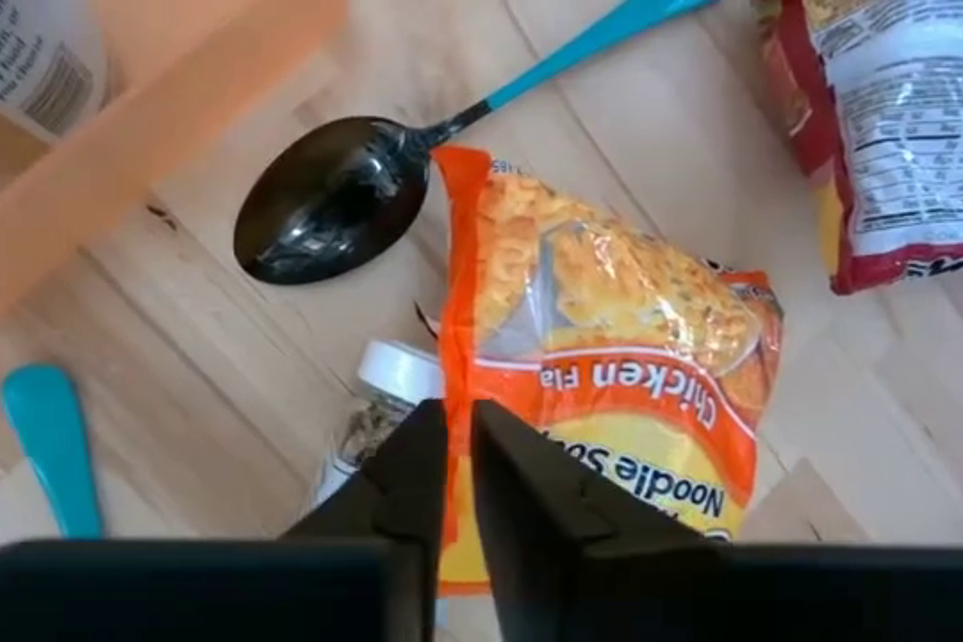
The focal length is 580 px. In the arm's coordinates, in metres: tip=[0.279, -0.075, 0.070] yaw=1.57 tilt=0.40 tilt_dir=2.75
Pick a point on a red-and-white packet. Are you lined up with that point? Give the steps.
Red-and-white packet: pixel (880, 123)
Going straight down, the gripper lands at: (417, 394)
Error right in the picture ≈ 0.134 m
Error up in the picture ≈ 0.077 m
Picture right, in the arm's axes = (cos(yaw), sin(yaw)) = (cos(1.57), sin(1.57)) = (0.001, 1.000)
Picture up, in the arm's axes = (-sin(yaw), cos(yaw)) = (-1.000, 0.001)
Move = error right × picture right + error up × picture up = 0.134 × (0.001, 1.000) + 0.077 × (-1.000, 0.001) = (-0.077, 0.134) m
Target = tip + move = (0.279, -0.075) + (-0.077, 0.134) = (0.202, 0.059) m
Length of the move = √((-0.077)² + 0.134²) = 0.155 m
Lined up (within 0.02 m)? 0.155 ≥ 0.02, so no
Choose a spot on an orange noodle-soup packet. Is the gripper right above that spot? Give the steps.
Orange noodle-soup packet: pixel (617, 386)
Going straight down, the gripper lands at: (417, 394)
Error right in the picture ≈ 0.048 m
Error up in the picture ≈ 0.003 m
Picture right, in the arm's axes = (cos(yaw), sin(yaw)) = (cos(1.57), sin(1.57)) = (0.001, 1.000)
Picture up, in the arm's axes = (-sin(yaw), cos(yaw)) = (-1.000, 0.001)
Move = error right × picture right + error up × picture up = 0.048 × (0.001, 1.000) + 0.003 × (-1.000, 0.001) = (-0.003, 0.048) m
Target = tip + move = (0.279, -0.075) + (-0.003, 0.048) = (0.276, -0.027) m
Length of the move = √((-0.003)² + 0.048²) = 0.048 m
Lined up (within 0.02 m)? 0.048 ≥ 0.02, so no
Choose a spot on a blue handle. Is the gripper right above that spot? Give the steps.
Blue handle: pixel (585, 49)
Going straight down, the gripper lands at: (417, 394)
Error right in the picture ≈ 0.062 m
Error up in the picture ≈ 0.110 m
Picture right, in the arm's axes = (cos(yaw), sin(yaw)) = (cos(1.57), sin(1.57)) = (0.001, 1.000)
Picture up, in the arm's axes = (-sin(yaw), cos(yaw)) = (-1.000, 0.001)
Move = error right × picture right + error up × picture up = 0.062 × (0.001, 1.000) + 0.110 × (-1.000, 0.001) = (-0.110, 0.062) m
Target = tip + move = (0.279, -0.075) + (-0.110, 0.062) = (0.169, -0.013) m
Length of the move = √((-0.110)² + 0.062²) = 0.126 m
Lined up (within 0.02 m)? 0.126 ≥ 0.02, so no
